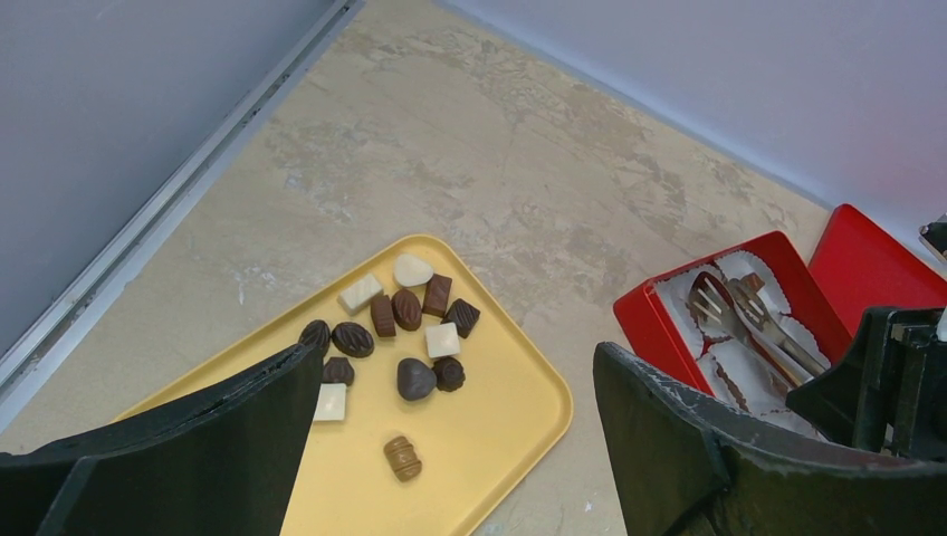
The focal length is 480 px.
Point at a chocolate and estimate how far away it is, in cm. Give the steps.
Pixel: (353, 340)
Edge pixels: (333, 329), (372, 349)
Span in pixels = sqrt((372 - 333)^2 + (349 - 329)^2) = 44 px
Real span ≈ 3.4 cm
Distance from the camera = focal length * real span / span in pixels = 480 * 3.4 / 44 = 37.1 cm
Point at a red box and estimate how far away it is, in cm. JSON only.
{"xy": [649, 328], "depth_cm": 43.9}
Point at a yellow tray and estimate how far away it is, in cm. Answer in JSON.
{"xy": [481, 430], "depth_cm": 39.3}
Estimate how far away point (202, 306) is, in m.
0.38
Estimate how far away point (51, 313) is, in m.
0.36
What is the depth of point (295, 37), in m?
0.56
